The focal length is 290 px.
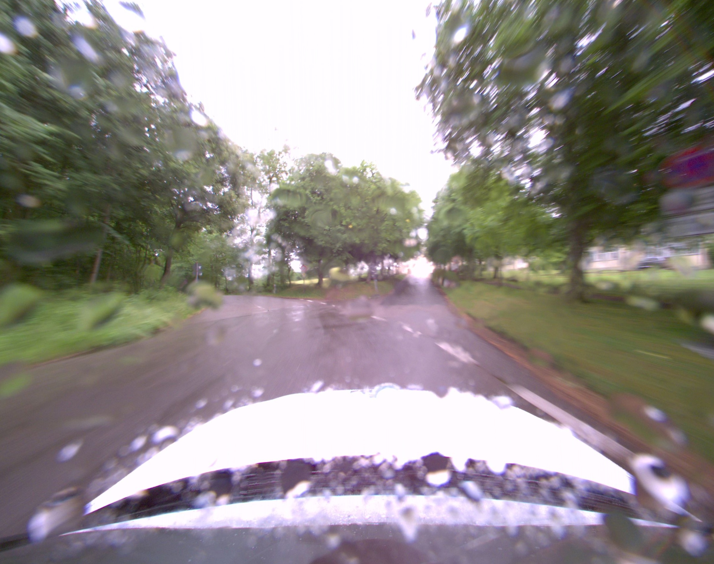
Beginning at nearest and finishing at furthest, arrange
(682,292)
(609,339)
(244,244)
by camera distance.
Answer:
1. (609,339)
2. (682,292)
3. (244,244)

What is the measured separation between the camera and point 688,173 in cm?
400

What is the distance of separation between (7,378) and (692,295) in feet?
63.3

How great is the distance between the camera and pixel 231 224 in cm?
2102

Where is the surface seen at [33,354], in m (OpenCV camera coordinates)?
(-6.84, 1.52, 6.35)

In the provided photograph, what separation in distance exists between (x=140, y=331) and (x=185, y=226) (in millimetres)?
18465

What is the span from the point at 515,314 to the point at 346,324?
567 centimetres

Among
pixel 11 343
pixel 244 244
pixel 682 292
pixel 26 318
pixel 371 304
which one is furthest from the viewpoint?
pixel 244 244

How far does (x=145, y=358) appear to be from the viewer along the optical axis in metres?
6.54

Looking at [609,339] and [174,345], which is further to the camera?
[174,345]

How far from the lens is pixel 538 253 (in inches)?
875

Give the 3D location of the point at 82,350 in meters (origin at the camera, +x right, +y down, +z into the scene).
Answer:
(-6.88, 1.71, 7.46)

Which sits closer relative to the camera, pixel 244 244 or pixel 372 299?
pixel 372 299

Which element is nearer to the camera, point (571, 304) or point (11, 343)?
point (11, 343)

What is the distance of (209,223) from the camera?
24102 mm

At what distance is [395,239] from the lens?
100 feet

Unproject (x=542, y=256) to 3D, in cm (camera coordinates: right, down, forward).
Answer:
(1571, -211, 2341)

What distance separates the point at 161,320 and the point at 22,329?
451cm

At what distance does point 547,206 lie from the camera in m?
12.0

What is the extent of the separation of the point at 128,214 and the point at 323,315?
608 inches

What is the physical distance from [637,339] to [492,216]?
13.3 metres

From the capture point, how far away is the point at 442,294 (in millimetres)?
25545

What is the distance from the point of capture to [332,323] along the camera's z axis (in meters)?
10.6
